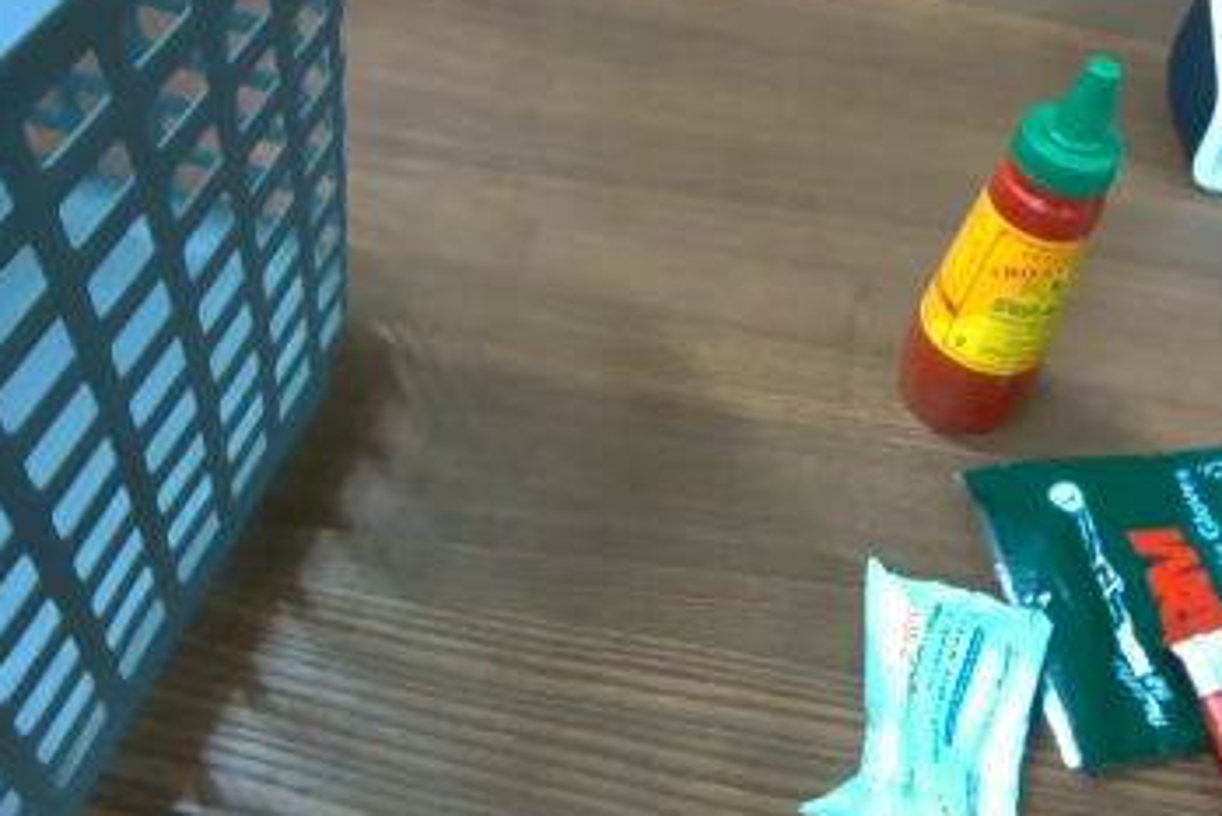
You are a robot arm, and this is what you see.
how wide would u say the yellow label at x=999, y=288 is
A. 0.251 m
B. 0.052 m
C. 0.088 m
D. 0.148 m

B.

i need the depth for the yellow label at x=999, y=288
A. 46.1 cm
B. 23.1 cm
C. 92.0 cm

A.

